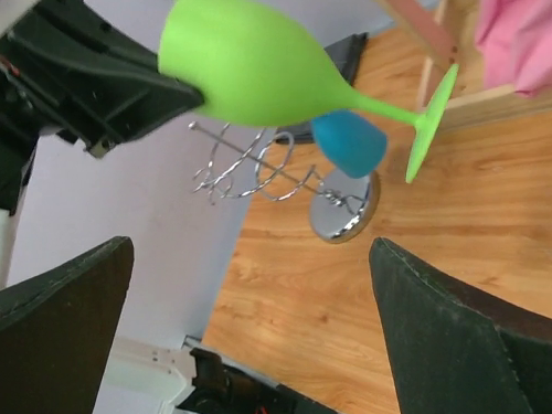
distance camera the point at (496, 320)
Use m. 0.080 m
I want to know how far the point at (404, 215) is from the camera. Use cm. 64.1 cm
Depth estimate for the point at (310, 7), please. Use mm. 923 mm
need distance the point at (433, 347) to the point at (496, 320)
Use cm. 2.1 cm
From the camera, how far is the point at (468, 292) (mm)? 99 mm
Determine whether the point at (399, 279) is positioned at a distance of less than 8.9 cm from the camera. No
